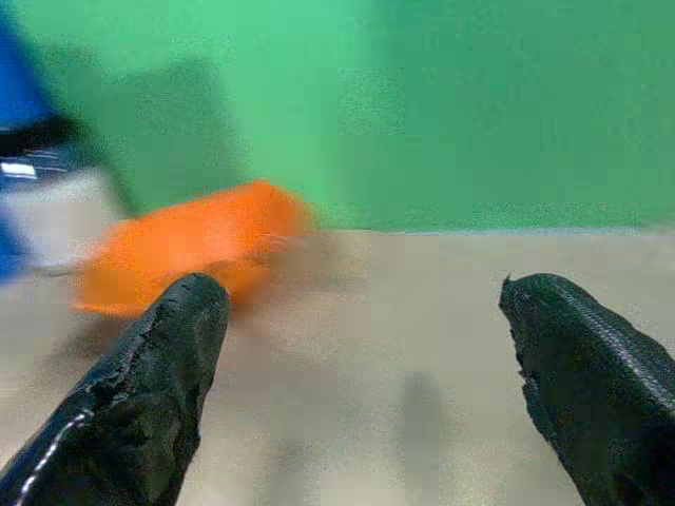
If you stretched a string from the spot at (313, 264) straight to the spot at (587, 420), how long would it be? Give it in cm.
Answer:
33.6 centimetres.
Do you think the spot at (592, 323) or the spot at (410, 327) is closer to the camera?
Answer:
The spot at (592, 323).
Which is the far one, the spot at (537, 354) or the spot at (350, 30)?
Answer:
The spot at (350, 30).
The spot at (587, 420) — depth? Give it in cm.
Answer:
7.0 centimetres.
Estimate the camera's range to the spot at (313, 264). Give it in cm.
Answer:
40.0 centimetres.
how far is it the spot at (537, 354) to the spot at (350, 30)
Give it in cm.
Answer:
30.7 centimetres.
